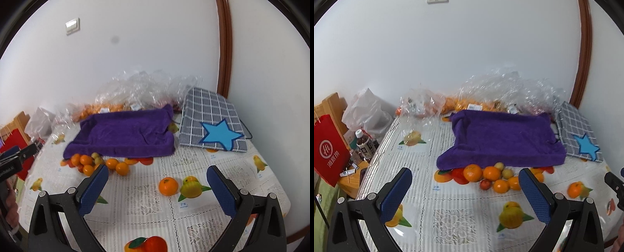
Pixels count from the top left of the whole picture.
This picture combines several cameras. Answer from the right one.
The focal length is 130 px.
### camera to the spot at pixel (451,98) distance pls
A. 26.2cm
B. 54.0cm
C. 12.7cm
B.

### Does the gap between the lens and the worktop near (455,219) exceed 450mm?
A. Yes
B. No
B.

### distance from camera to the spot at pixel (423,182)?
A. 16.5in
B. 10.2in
B.

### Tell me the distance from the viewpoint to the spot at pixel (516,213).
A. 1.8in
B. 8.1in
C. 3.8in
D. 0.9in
B.

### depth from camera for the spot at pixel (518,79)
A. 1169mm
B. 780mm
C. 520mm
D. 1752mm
C.

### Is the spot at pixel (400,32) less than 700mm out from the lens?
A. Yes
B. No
A.

